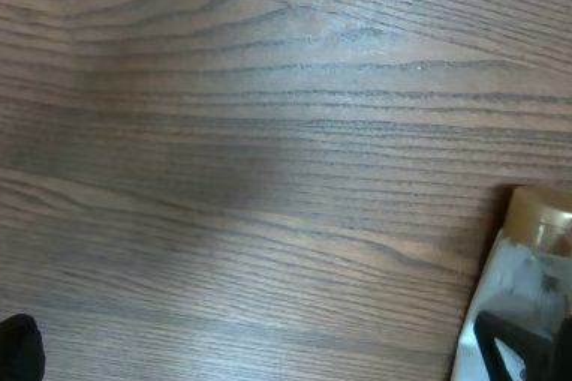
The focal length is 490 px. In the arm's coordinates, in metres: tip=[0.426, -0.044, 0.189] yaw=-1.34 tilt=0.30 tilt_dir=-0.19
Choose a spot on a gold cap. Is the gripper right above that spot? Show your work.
Gold cap: pixel (551, 222)
Where the gripper would land: (245, 168)
Error right in the image ≈ 0.174 m
Error up in the image ≈ -0.028 m
Image right, in the arm's axes = (cos(yaw), sin(yaw)) = (cos(-1.34), sin(-1.34)) = (0.229, -0.973)
Image up, in the arm's axes = (-sin(yaw), cos(yaw)) = (0.973, 0.229)
Move = error right × image right + error up × image up = 0.174 × (0.229, -0.973) + (-0.028) × (0.973, 0.229) = (0.013, -0.176) m
New position = tip + move = (0.426, -0.044) + (0.013, -0.176) = (0.439, -0.220) m
Distance to move = √(0.013² + (-0.176)²) = 0.176 m
Lined up (within 0.02 m)? 0.176 ≥ 0.02, so no
